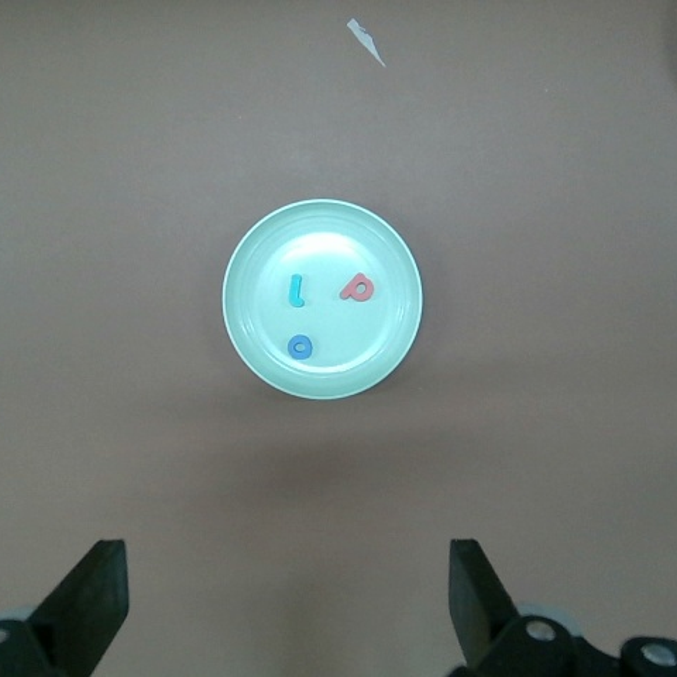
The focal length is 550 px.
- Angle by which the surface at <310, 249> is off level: 2 degrees
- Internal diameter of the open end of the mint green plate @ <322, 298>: 18.5 centimeters
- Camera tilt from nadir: 8 degrees
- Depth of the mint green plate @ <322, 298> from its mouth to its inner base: 1.9 centimeters
